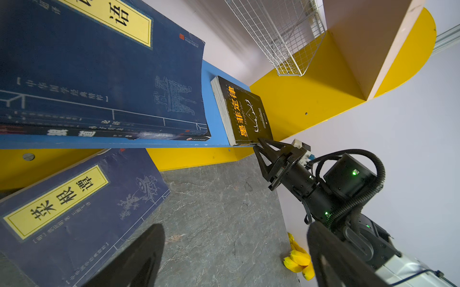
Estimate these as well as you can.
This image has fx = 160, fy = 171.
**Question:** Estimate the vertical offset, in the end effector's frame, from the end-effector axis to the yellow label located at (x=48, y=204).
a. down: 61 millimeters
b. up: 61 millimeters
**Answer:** a

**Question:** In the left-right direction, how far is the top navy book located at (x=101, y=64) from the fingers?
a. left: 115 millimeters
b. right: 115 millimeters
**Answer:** a

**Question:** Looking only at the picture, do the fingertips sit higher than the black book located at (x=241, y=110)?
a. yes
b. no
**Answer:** b

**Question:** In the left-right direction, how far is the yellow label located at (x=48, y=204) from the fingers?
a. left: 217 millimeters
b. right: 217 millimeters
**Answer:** a

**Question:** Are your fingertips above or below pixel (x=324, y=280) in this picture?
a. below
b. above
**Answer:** b

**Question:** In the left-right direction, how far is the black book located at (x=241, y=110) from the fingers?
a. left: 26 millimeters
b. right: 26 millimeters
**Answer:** b

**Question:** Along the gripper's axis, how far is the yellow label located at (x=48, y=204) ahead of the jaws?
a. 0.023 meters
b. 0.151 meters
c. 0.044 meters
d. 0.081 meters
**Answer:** d

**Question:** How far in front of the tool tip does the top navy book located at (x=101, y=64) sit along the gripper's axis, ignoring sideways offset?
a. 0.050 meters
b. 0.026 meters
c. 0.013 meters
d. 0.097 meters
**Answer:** d

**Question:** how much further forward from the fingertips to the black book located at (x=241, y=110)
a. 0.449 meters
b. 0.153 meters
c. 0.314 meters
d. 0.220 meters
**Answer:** c

